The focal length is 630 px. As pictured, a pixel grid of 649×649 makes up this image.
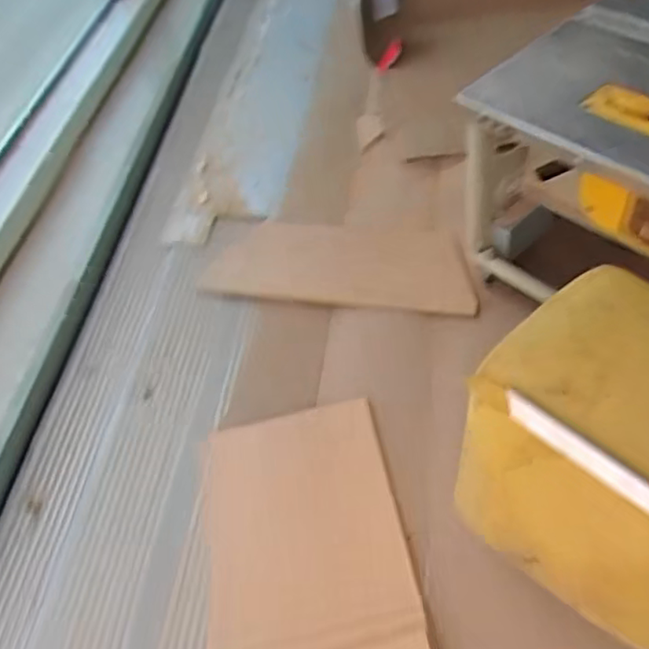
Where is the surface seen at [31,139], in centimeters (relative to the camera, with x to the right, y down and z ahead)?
(-60.9, -38.6, 136.8)

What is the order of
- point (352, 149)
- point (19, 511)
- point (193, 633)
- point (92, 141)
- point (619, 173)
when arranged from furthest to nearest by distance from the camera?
point (92, 141) → point (352, 149) → point (19, 511) → point (193, 633) → point (619, 173)

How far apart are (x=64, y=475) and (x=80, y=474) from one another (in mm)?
17

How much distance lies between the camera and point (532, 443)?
17.85 inches

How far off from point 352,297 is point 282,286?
0.104 m

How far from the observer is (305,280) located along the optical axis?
88.6 cm

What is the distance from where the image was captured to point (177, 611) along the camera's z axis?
63.4 centimetres

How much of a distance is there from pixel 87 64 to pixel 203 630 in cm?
131.9

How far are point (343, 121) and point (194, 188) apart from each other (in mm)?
288

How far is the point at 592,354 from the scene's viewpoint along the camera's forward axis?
0.451 metres

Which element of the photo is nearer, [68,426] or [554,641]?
[554,641]

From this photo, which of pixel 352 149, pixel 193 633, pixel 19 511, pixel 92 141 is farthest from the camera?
pixel 92 141

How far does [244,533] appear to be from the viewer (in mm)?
667

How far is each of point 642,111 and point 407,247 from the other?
14.71 inches

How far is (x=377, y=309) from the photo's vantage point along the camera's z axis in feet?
2.767

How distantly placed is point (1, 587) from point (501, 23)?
136.4 cm

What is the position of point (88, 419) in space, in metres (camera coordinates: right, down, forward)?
(-0.286, 0.117, 0.792)

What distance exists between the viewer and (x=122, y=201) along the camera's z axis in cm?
98.2

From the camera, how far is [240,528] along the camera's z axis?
2.205ft

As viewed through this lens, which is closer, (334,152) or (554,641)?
(554,641)

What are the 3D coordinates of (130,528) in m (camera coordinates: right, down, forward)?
(-0.208, 0.220, 0.696)

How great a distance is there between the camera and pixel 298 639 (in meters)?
0.588

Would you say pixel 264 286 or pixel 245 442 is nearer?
pixel 245 442
